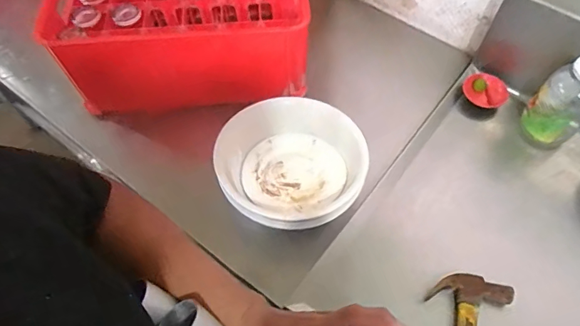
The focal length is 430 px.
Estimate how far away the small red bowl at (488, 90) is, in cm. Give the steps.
Opposite edges: (462, 92), (508, 92)
Real span: about 9.4 cm
Apparent span = 508 - 462 = 46 px
Depth = focal length * real span / apparent span = 430 * 9.4 / 46 = 87.9 cm
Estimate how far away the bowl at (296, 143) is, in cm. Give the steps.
Opposite edges: (212, 162), (369, 162)
Real span: about 28.6 cm
Apparent span = 369 - 212 = 157 px
Depth = focal length * real span / apparent span = 430 * 28.6 / 157 = 78.3 cm
